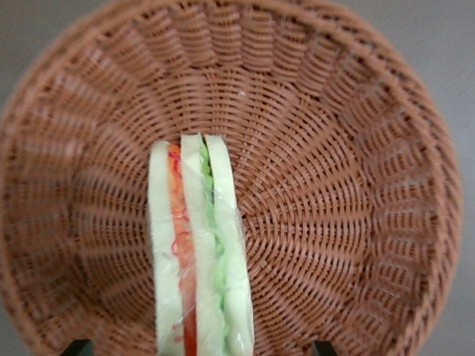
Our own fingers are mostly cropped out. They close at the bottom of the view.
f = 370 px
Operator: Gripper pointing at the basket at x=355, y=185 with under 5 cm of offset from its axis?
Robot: no
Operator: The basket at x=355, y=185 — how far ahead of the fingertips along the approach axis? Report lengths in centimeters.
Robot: 10.3 cm
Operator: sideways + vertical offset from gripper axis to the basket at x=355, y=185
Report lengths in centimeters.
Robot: right 9.7 cm / up 6.6 cm
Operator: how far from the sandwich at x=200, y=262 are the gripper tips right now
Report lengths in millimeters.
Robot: 38 mm
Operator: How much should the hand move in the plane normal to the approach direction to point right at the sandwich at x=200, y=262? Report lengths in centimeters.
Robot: left 0.3 cm / up 3.4 cm
